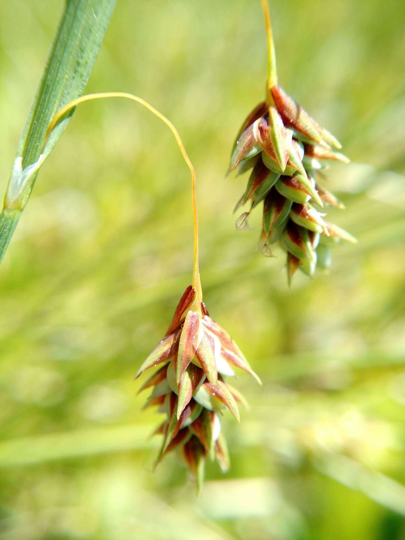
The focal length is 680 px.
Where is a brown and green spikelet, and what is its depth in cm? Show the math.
Pixel: (194, 386)
Edges: (190, 285), (197, 490)
Apparent size = √((197 - 190)² + (490 - 285)²) = 205 px
Physical size ≈ 1.3 cm
Distance = focal length × physical size / apparent size = 680 × 1.3 / 205 = 4.3 cm
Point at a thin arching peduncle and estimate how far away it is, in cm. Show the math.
Pixel: (183, 152)
Edges: (100, 93), (199, 309)
Apparent size = √((199 - 100)² + (309 - 93)²) = 238 px
Physical size ≈ 1.4 cm
Distance = focal length × physical size / apparent size = 680 × 1.4 / 238 = 4.0 cm
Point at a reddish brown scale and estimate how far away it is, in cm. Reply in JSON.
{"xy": [295, 115], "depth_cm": 4.3}
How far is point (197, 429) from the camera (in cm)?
4.6
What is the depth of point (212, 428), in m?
0.05
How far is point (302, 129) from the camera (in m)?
0.04
